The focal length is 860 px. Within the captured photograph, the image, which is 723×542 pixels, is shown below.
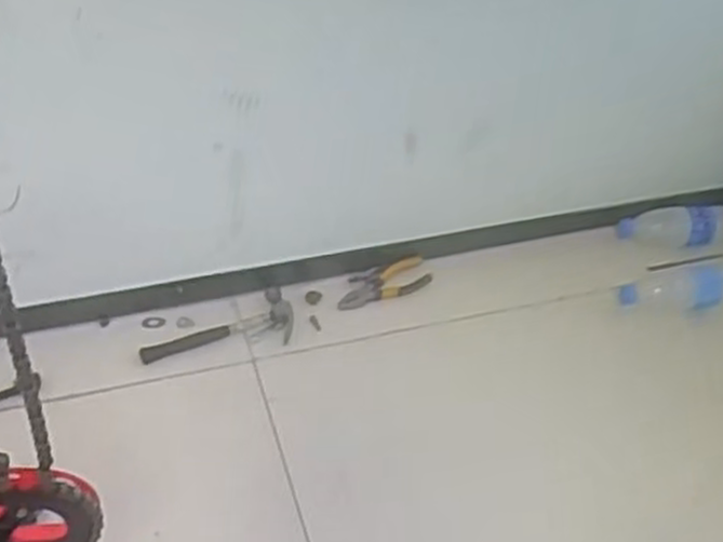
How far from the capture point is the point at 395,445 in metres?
1.12

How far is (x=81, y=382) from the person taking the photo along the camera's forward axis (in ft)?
3.74

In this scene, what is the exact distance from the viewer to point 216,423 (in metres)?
1.15

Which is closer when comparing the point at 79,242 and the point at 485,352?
the point at 79,242

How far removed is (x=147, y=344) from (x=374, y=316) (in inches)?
12.97

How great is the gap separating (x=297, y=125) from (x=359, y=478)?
465mm

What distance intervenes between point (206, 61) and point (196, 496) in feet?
1.74

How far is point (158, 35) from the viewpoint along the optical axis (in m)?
0.97

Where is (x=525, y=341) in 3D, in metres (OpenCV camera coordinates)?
(0.249, 0.107, 1.318)

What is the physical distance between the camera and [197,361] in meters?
1.20

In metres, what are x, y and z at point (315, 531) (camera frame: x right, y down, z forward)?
(-0.056, 0.317, 1.045)

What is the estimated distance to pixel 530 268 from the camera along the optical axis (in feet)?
4.47

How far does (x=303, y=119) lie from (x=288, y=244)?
21.6cm

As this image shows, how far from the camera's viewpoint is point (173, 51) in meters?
0.99

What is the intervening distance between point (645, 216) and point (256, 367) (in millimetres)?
676

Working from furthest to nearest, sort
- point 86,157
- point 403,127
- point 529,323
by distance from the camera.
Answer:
point 529,323 > point 403,127 > point 86,157

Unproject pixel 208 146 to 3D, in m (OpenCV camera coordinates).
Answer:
(-0.193, -0.157, 1.078)

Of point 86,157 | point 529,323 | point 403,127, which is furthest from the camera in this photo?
point 529,323

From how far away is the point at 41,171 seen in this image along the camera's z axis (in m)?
1.02

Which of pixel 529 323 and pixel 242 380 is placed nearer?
pixel 242 380

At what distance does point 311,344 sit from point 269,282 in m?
0.15

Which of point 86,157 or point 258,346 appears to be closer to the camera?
point 86,157

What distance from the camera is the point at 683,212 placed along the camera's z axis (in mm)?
1394
